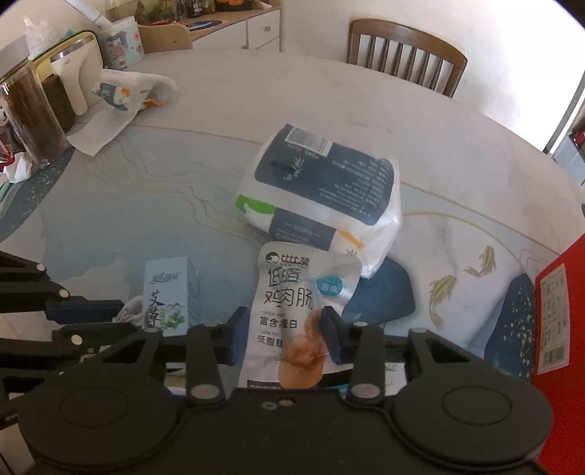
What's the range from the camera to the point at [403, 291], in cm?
18.9 centimetres

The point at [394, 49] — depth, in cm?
77.5 centimetres

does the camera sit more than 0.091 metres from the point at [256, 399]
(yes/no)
No

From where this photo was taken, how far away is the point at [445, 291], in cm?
18.9 centimetres

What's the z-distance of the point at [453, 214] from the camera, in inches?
9.1 inches

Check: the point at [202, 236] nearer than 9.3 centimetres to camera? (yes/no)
No

